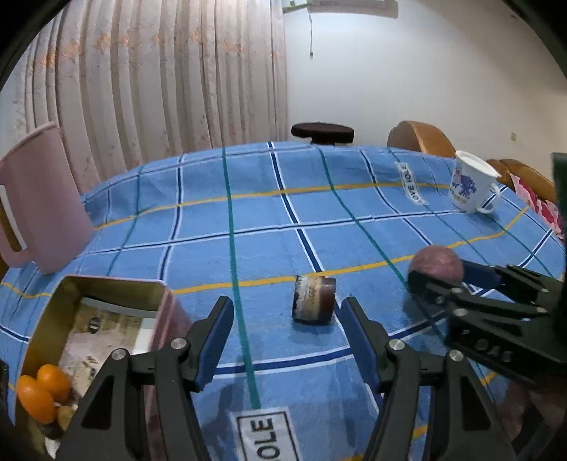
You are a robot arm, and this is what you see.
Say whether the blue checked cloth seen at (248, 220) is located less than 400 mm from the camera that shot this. yes
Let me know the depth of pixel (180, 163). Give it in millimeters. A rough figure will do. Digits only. 311
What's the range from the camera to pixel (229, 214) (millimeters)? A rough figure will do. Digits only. 280
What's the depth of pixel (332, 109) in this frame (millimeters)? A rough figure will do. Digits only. 2068
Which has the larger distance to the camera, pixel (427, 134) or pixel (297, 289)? pixel (427, 134)
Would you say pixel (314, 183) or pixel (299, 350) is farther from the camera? pixel (314, 183)
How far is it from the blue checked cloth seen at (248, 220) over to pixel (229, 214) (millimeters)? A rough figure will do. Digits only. 32
